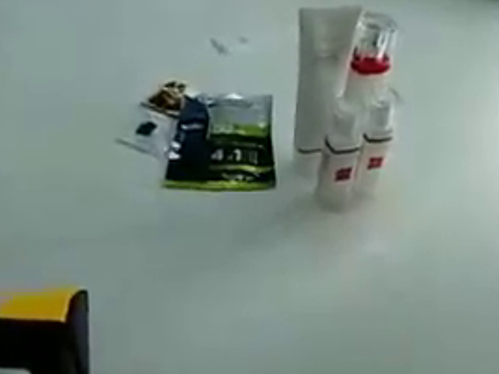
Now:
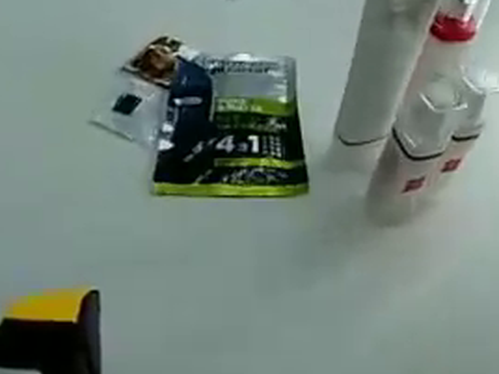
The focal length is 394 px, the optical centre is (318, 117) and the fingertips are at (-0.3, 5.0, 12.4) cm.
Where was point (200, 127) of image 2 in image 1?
[200, 144]
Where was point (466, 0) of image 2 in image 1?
[378, 44]
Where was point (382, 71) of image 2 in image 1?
[318, 98]
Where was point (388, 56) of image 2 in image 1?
[320, 88]
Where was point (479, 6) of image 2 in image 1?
[388, 47]
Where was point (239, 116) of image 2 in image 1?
[227, 136]
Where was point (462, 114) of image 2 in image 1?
[370, 120]
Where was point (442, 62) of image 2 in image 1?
[362, 88]
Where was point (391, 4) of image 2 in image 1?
[318, 52]
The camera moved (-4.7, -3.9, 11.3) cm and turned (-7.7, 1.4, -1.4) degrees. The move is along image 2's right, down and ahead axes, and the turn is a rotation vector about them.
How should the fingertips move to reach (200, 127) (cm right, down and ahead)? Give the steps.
In image 1: (200, 144)
Lens distortion: small
Without the rotation = (200, 144) rotated by (7.7, -1.4, 1.4) degrees = (189, 88)
Shift in y = 88 - 127 = -39 px
Pixels from centre = 88 - 117 = -29 px
Depth = (focal length * move down - pixels from centre * move ahead) / shift = (394 * (-3.9) - (-29) * 11.3) / (-39) = (-1536.6 - (-327.7)) / (-39) = -1208.9 / (-39) = 31.0 cm
Right of the camera: about -9.5 cm
Down from the camera: about 0.8 cm
From the fingertips = (right, down, depth) - fingertips = (-9.5, 0.8, 31.0) - (-0.3, 5.0, 12.4) = (-9.2, -4.2, 18.6) cm
Between the fingers? no
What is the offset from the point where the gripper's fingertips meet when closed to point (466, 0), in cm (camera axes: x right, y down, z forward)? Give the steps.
In image 1: (378, 44)
Lens distortion: too large to triangulate
Depth by eye: about 23.9 cm
Right of the camera: about 9.8 cm
Down from the camera: about -7.7 cm
From the fingertips = (right, down, depth) - fingertips = (9.8, -7.7, 23.9) - (-0.3, 5.0, 12.4) = (10.1, -12.7, 11.5) cm
Between the fingers? no
